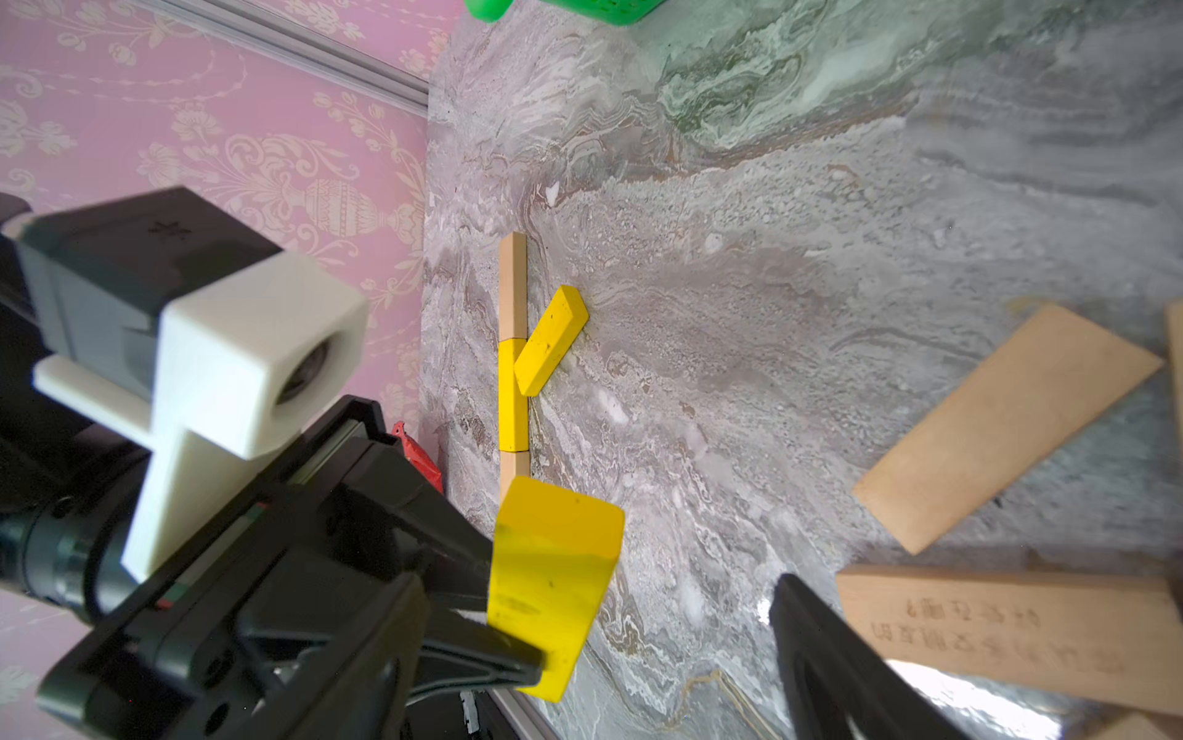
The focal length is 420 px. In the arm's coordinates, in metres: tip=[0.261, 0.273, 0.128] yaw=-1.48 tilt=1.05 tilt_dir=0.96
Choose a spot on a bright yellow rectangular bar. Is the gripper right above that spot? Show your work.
Bright yellow rectangular bar: at (561, 530)
Spot straight below the gripper: (609, 594)
Offset right in the picture ≈ -0.005 m
Offset up in the picture ≈ 0.014 m
Picture right, in the arm's axes = (cos(yaw), sin(yaw)) = (cos(-1.48), sin(-1.48)) = (0.091, -0.996)
Picture up, in the arm's axes = (-sin(yaw), cos(yaw)) = (0.996, 0.091)
Move = offset right × picture right + offset up × picture up = -0.005 × (0.091, -0.996) + 0.014 × (0.996, 0.091) = (0.013, 0.006) m
New position = tip + move = (0.261, 0.273) + (0.013, 0.006) = (0.274, 0.279) m
Distance to move = √(0.013² + 0.006²) = 0.014 m
Lined up (within 0.02 m)? 0.014 < 0.02, so yes
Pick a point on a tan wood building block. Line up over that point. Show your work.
Tan wood building block: at (1061, 368)
Spot straight below the gripper: (609, 594)
Offset right in the picture ≈ 0.068 m
Offset up in the picture ≈ 0.052 m
Picture right, in the arm's axes = (cos(yaw), sin(yaw)) = (cos(-1.48), sin(-1.48)) = (0.091, -0.996)
Picture up, in the arm's axes = (-sin(yaw), cos(yaw)) = (0.996, 0.091)
Move = offset right × picture right + offset up × picture up = 0.068 × (0.091, -0.996) + 0.052 × (0.996, 0.091) = (0.058, -0.063) m
New position = tip + move = (0.261, 0.273) + (0.058, -0.063) = (0.319, 0.210) m
Distance to move = √(0.058² + (-0.063)²) = 0.086 m
Lined up before moving (within 0.02 m)? 0.086 ≥ 0.02, so no
